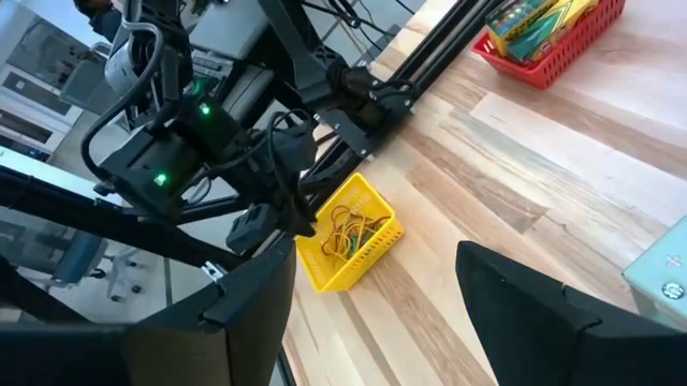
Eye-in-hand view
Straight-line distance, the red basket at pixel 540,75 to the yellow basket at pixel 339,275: 36 cm.
